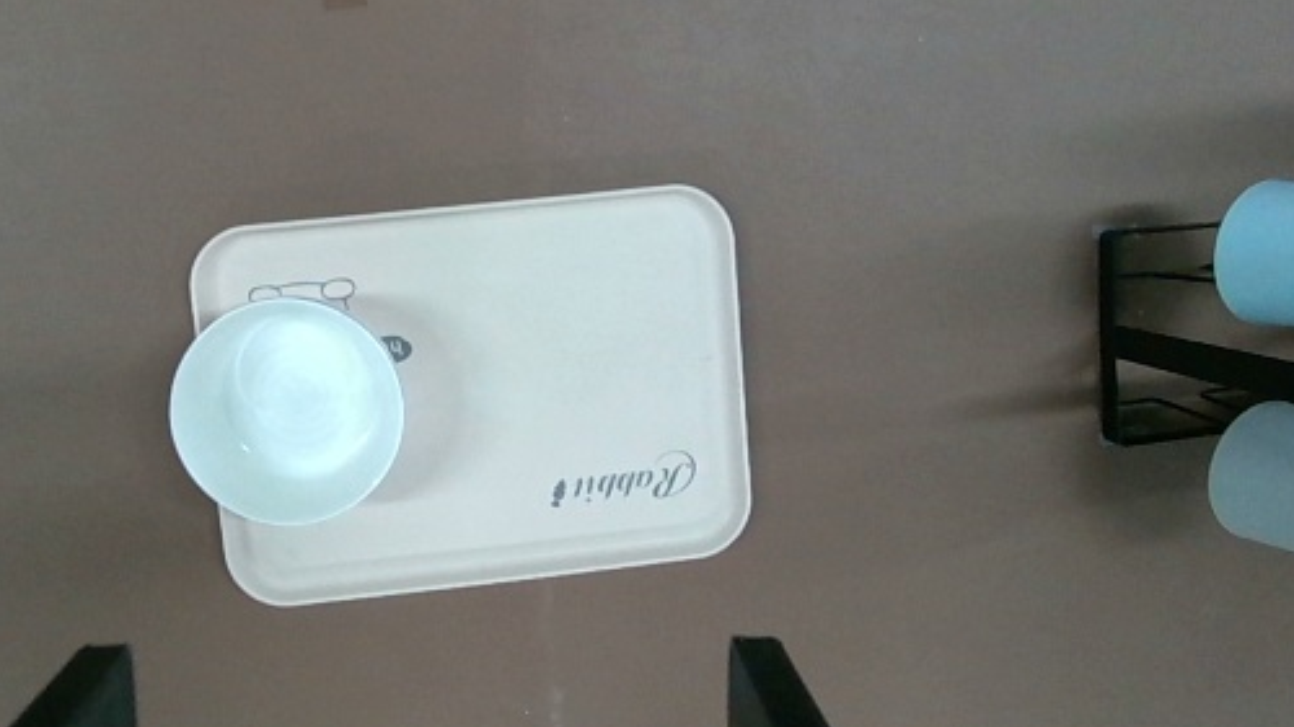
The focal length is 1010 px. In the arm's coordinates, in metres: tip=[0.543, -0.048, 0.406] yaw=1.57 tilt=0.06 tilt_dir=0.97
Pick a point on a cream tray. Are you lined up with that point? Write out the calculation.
Cream tray: at (544, 402)
Where the gripper would land: (443, 300)
Offset right in the image ≈ 0.057 m
Offset up in the image ≈ -0.061 m
Image right, in the arm's axes = (cos(yaw), sin(yaw)) = (cos(1.57), sin(1.57)) = (0.001, 1.000)
Image up, in the arm's axes = (-sin(yaw), cos(yaw)) = (-1.000, 0.001)
Move = offset right · image right + offset up · image up = 0.057 · (0.001, 1.000) + (-0.061) · (-1.000, 0.001) = (0.061, 0.057) m
Goal = tip + move = (0.543, -0.048) + (0.061, 0.057) = (0.604, 0.009) m
Distance to move = √(0.061² + 0.057²) = 0.083 m
Lined up (within 0.02 m)? 0.083 ≥ 0.02, so no
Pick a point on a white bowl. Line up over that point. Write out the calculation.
White bowl: at (285, 412)
Where the gripper would land: (443, 300)
Offset right in the image ≈ -0.089 m
Offset up in the image ≈ -0.058 m
Image right, in the arm's axes = (cos(yaw), sin(yaw)) = (cos(1.57), sin(1.57)) = (0.001, 1.000)
Image up, in the arm's axes = (-sin(yaw), cos(yaw)) = (-1.000, 0.001)
Move = offset right · image right + offset up · image up = -0.089 · (0.001, 1.000) + (-0.058) · (-1.000, 0.001) = (0.058, -0.089) m
Goal = tip + move = (0.543, -0.048) + (0.058, -0.089) = (0.601, -0.137) m
Distance to move = √(0.058² + (-0.089)²) = 0.106 m
Lined up before the move (within 0.02 m)? 0.106 ≥ 0.02, so no
